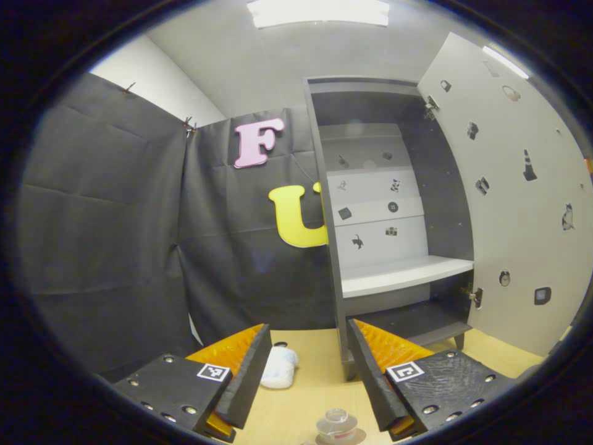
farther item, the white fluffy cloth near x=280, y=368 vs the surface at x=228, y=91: surface at x=228, y=91
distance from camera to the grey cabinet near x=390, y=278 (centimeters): 42.6
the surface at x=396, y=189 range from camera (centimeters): 68.1
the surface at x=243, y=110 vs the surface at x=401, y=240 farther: surface at x=243, y=110
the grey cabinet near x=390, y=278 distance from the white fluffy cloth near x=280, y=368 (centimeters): 42.1
